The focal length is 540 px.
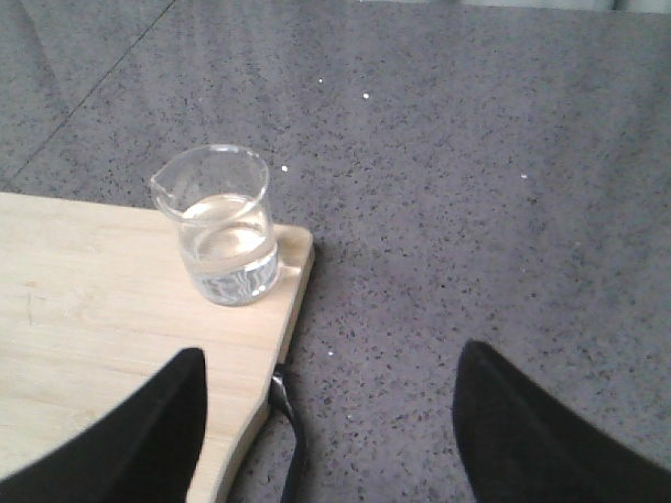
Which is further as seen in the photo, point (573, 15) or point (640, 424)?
point (573, 15)

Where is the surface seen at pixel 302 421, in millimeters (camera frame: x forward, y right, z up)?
(233, -14, -72)

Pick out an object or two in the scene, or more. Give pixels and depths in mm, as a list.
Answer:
- dark strap (298, 439): 219 mm

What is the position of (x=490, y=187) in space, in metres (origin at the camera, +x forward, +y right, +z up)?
(0.332, 0.096, 0.039)

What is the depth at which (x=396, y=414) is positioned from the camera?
234 millimetres

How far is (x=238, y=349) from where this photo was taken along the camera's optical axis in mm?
239

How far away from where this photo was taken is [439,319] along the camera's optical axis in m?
0.267

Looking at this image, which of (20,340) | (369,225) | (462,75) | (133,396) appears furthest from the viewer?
(462,75)

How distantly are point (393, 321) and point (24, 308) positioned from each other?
0.581 ft

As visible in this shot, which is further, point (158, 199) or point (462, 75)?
point (462, 75)

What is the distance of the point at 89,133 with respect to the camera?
1.281 ft

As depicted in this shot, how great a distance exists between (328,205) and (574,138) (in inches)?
6.88

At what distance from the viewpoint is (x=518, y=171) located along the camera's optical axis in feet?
1.119

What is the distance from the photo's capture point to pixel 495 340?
0.844 feet

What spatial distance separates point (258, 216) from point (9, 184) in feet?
0.724

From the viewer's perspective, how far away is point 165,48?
474 millimetres

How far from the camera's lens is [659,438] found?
0.731 ft

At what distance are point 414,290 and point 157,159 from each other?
7.93 inches
